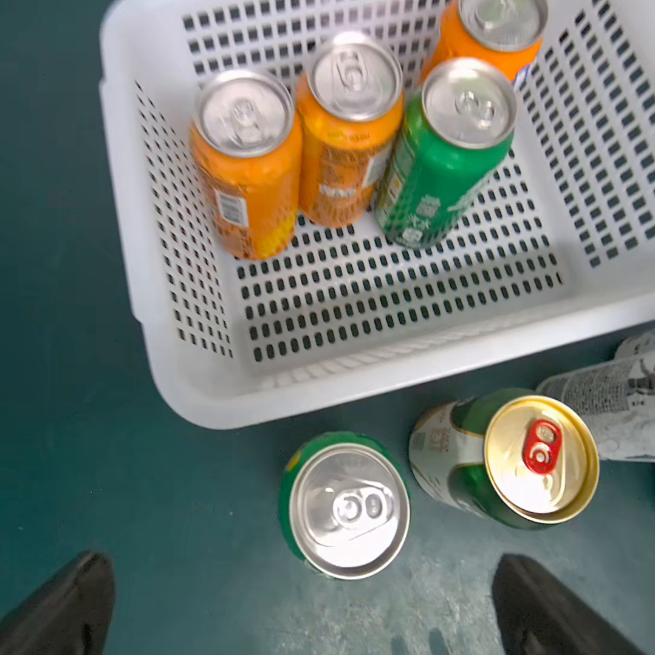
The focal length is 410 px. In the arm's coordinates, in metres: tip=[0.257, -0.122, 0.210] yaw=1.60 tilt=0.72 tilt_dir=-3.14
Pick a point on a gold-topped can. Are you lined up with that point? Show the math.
Gold-topped can: at (541, 459)
Spot straight below the gripper: (299, 519)
Error right in the picture ≈ 0.113 m
Error up in the picture ≈ 0.024 m
Picture right, in the arm's axes = (cos(yaw), sin(yaw)) = (cos(1.60), sin(1.60)) = (-0.029, 1.000)
Picture up, in the arm's axes = (-sin(yaw), cos(yaw)) = (-1.000, -0.029)
Move = error right * picture right + error up * picture up = 0.113 * (-0.029, 1.000) + 0.024 * (-1.000, -0.029) = (-0.027, 0.112) m
New position = tip + move = (0.257, -0.122) + (-0.027, 0.112) = (0.230, -0.010) m
Length of the move = sqrt((-0.027)^2 + 0.112^2) = 0.115 m
Lined up (within 0.02 m)? 0.115 >= 0.02, so no
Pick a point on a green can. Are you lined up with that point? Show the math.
Green can: at (349, 508)
Spot straight below the gripper: (299, 519)
Error right in the picture ≈ 0.022 m
Error up in the picture ≈ 0.003 m
Picture right, in the arm's axes = (cos(yaw), sin(yaw)) = (cos(1.60), sin(1.60)) = (-0.029, 1.000)
Picture up, in the arm's axes = (-sin(yaw), cos(yaw)) = (-1.000, -0.029)
Move = error right * picture right + error up * picture up = 0.022 * (-0.029, 1.000) + 0.003 * (-1.000, -0.029) = (-0.004, 0.022) m
New position = tip + move = (0.257, -0.122) + (-0.004, 0.022) = (0.253, -0.100) m
Length of the move = sqrt((-0.004)^2 + 0.022^2) = 0.022 m
Lined up (within 0.02 m)? 0.022 >= 0.02, so no
